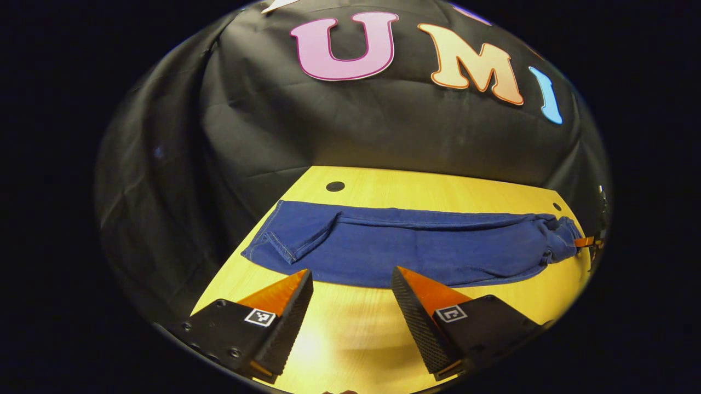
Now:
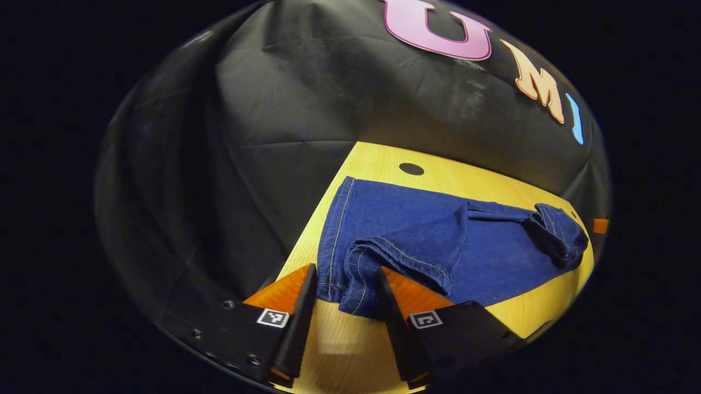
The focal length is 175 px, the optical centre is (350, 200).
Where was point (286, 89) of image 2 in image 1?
[253, 137]
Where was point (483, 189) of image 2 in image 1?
[399, 195]
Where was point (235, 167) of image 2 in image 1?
[234, 192]
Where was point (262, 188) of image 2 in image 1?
[254, 205]
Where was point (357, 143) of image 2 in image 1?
[310, 168]
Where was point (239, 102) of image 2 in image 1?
[227, 149]
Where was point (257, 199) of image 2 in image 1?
[253, 213]
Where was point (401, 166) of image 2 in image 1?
[328, 185]
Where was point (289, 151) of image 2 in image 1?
[265, 179]
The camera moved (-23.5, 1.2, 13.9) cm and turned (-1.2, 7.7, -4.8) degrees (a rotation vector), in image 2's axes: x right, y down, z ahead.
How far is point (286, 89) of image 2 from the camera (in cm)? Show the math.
Same point in image 1: (253, 137)
Lens distortion: too large to triangulate
Estimated depth ~ 32.7 cm
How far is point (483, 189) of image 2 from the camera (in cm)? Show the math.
Same point in image 1: (399, 195)
Lens distortion: too large to triangulate
Estimated depth ~ 31.3 cm
